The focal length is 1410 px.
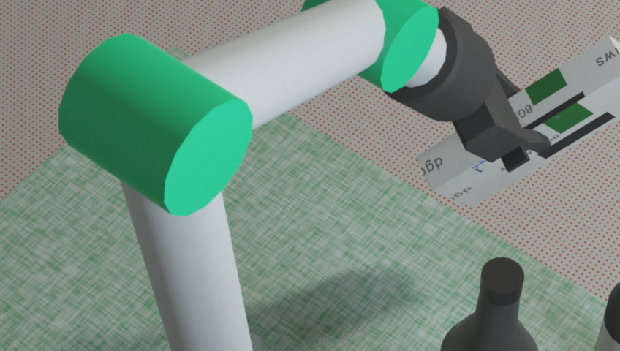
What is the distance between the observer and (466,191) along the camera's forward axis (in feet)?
4.004

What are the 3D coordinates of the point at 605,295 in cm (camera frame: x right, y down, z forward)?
(46.4, 18.8, 221.3)

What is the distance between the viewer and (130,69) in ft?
2.195

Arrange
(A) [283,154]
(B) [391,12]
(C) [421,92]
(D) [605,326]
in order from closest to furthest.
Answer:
1. (B) [391,12]
2. (C) [421,92]
3. (D) [605,326]
4. (A) [283,154]

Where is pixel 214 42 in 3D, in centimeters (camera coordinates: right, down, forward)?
(-17.3, -24.3, 255.5)

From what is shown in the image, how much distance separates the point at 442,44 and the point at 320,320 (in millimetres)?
403

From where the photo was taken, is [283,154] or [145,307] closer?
[145,307]

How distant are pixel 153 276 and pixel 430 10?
276 millimetres

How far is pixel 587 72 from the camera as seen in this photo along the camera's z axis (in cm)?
113.8

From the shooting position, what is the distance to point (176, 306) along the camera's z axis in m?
0.792

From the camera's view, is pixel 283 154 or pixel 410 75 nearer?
pixel 410 75

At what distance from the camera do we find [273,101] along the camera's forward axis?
2.482ft

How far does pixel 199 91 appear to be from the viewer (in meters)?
0.663

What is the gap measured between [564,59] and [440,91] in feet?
5.152

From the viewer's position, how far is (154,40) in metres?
2.561

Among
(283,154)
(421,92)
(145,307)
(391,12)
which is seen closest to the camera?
(391,12)

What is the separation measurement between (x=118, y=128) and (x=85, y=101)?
0.91 inches

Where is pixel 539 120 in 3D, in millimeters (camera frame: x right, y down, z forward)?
(188, -45, 1152)

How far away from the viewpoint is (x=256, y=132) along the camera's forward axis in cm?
144.4

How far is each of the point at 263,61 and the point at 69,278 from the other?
64.4 cm

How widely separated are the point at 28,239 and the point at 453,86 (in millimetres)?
548

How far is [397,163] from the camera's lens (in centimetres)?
237.9
